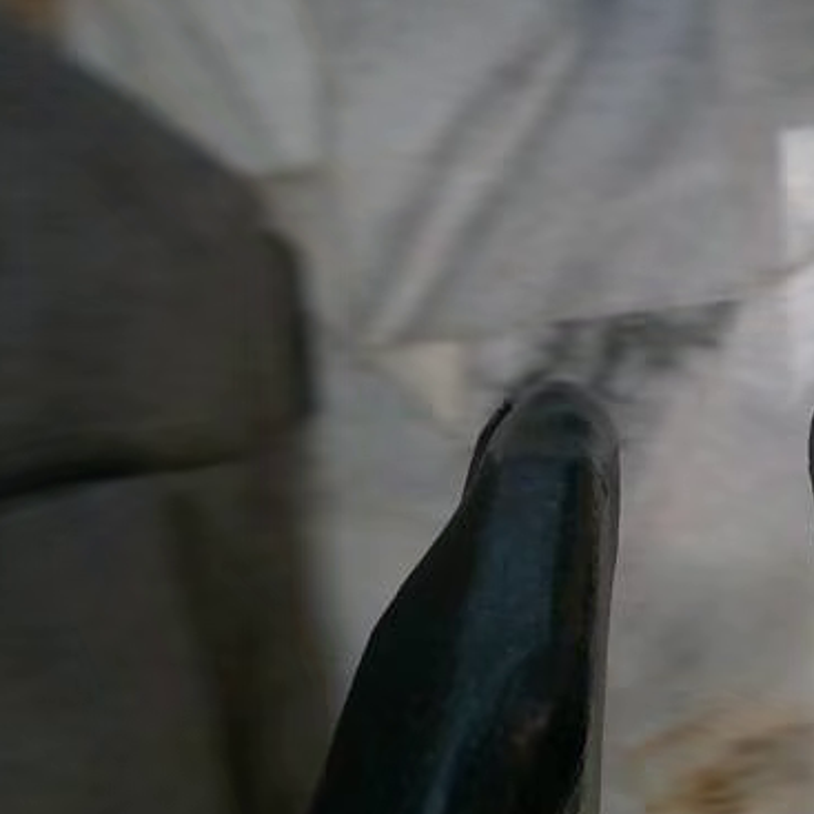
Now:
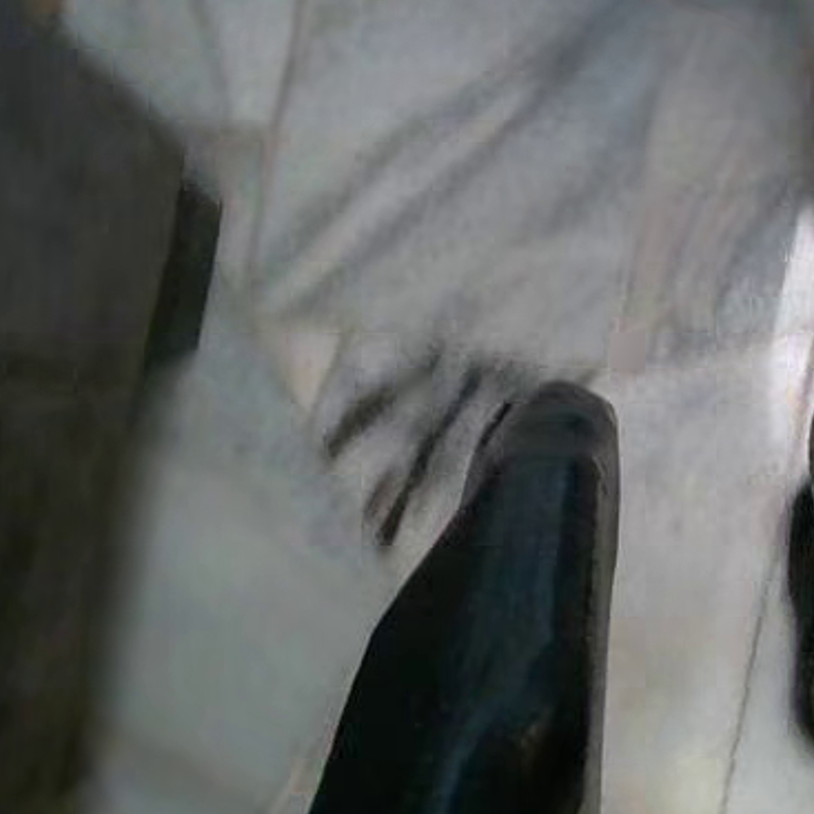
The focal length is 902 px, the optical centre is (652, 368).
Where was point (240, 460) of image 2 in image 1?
[403, 497]
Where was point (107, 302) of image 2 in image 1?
[246, 370]
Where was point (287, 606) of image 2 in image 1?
hidden
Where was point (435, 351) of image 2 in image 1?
[566, 326]
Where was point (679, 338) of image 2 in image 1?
[809, 236]
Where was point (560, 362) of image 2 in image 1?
[696, 297]
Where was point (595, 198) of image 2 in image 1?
[678, 125]
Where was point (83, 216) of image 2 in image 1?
[202, 287]
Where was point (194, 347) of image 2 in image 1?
[320, 400]
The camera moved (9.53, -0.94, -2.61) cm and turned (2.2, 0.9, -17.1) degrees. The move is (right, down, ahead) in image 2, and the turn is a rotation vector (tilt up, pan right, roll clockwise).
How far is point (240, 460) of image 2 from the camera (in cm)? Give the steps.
In image 1: (403, 497)
Lens distortion: small
Corrected for the turn = (403, 497) rotated by (-2.2, -0.9, 17.1) degrees = (354, 451)
Disparity in x = 354 - 240 = 114 px
Pixels from centre = 354 - 652 = -298 px
Depth = (focal length * move right - pixels from centre * move ahead) / disparity = (902 * 9.53 - (-298) * (-2.61)) / 114 = (8596.06 - 777.78) / 114 = 7818.28 / 114 = 68.6 cm
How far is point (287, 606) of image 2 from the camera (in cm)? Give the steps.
In image 1: hidden, so can't triangulate
Estimated depth: about 67.1 cm
